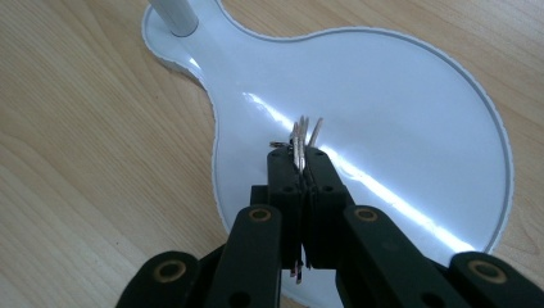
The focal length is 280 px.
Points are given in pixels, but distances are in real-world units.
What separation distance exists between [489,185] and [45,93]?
30.0 cm

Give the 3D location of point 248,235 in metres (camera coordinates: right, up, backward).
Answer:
(-0.005, -0.019, -0.064)

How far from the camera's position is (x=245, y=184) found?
0.167m

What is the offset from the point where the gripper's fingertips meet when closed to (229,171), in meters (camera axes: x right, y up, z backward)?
(-0.035, -0.004, -0.057)

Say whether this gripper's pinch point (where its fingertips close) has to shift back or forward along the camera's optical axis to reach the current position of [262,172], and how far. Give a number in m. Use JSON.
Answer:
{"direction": "forward", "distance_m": 0.055}

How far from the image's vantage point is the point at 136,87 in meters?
0.198

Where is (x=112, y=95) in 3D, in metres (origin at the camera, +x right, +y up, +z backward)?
(-0.114, 0.042, -0.199)

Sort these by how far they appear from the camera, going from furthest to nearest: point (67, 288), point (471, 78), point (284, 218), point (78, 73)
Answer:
point (78, 73), point (67, 288), point (471, 78), point (284, 218)

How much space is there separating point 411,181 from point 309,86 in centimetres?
8.1

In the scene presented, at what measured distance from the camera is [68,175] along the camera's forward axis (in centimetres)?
19.4

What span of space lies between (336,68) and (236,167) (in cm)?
8.6

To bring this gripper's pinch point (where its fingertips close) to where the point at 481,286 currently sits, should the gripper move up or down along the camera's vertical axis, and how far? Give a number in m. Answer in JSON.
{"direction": "down", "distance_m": 0.017}

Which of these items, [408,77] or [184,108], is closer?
[408,77]

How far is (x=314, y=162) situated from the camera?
97 millimetres

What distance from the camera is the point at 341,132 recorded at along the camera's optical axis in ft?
0.545

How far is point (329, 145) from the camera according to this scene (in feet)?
0.545

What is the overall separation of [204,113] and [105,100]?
2.95 inches

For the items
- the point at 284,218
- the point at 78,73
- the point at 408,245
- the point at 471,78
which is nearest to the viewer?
the point at 408,245

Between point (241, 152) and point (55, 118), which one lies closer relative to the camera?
point (241, 152)

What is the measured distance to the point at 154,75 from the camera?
19.8 centimetres

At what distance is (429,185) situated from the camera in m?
0.157

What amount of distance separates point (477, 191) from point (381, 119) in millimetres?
65

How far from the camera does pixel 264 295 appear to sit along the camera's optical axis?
0.154 feet

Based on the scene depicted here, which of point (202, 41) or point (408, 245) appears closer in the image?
point (408, 245)

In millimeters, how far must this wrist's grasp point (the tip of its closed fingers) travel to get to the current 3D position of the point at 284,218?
34

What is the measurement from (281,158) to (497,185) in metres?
0.130

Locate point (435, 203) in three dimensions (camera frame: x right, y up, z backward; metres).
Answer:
(0.092, -0.028, -0.155)
